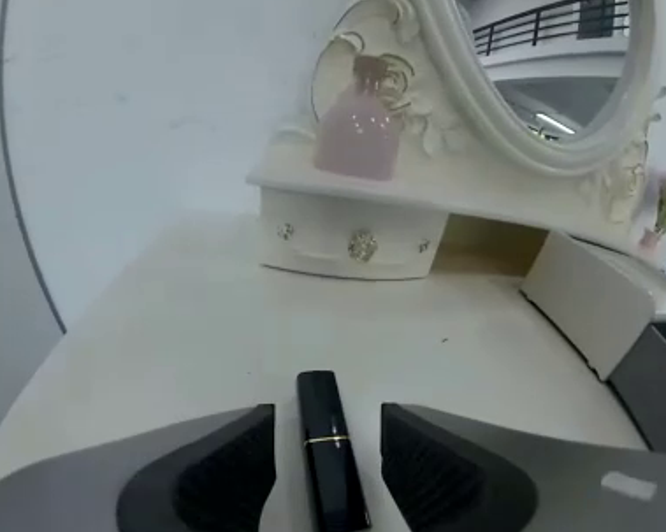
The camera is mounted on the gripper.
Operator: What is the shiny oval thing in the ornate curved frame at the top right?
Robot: It's a mirror, reflecting a railing and a ceiling light.
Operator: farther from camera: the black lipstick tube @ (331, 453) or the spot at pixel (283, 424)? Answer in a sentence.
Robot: The spot at pixel (283, 424) is deeper.
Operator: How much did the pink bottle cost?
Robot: Can't tell from the photo.
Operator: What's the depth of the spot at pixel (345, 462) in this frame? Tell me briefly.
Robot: Depth: 9.0cm.
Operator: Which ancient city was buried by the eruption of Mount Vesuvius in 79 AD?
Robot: Pompeii
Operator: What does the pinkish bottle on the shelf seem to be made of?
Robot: It looks like glass, though it could be glossy plastic.
